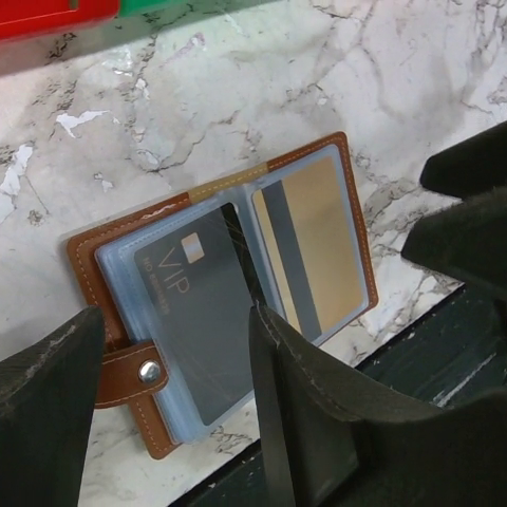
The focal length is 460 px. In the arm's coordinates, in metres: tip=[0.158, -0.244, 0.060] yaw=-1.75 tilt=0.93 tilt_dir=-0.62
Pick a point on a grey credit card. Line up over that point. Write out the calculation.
Grey credit card: at (194, 264)
Where the gripper would land: (137, 302)
Error right in the image ≈ 0.026 m
Error up in the image ≈ 0.014 m
Image right, in the arm's axes = (cos(yaw), sin(yaw)) = (cos(-1.75), sin(-1.75)) = (-0.178, -0.984)
Image up, in the arm's axes = (-sin(yaw), cos(yaw)) = (0.984, -0.178)
Move = error right * image right + error up * image up = 0.026 * (-0.178, -0.984) + 0.014 * (0.984, -0.178) = (0.009, -0.028) m
Target = tip + move = (0.158, -0.244) + (0.009, -0.028) = (0.167, -0.272) m
Length of the move = sqrt(0.009^2 + (-0.028)^2) = 0.029 m
Lined up before moving (within 0.02 m)? 0.029 >= 0.02, so no
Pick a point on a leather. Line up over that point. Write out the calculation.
Leather: at (119, 390)
Where the gripper would land: (137, 302)
Error right in the image ≈ -0.008 m
Error up in the image ≈ -0.033 m
Image right, in the arm's axes = (cos(yaw), sin(yaw)) = (cos(-1.75), sin(-1.75)) = (-0.178, -0.984)
Image up, in the arm's axes = (-sin(yaw), cos(yaw)) = (0.984, -0.178)
Move = error right * image right + error up * image up = -0.008 * (-0.178, -0.984) + (-0.033) * (0.984, -0.178) = (-0.031, 0.014) m
Target = tip + move = (0.158, -0.244) + (-0.031, 0.014) = (0.127, -0.230) m
Length of the move = sqrt((-0.031)^2 + 0.014^2) = 0.034 m
Lined up before moving (within 0.02 m)? 0.034 >= 0.02, so no
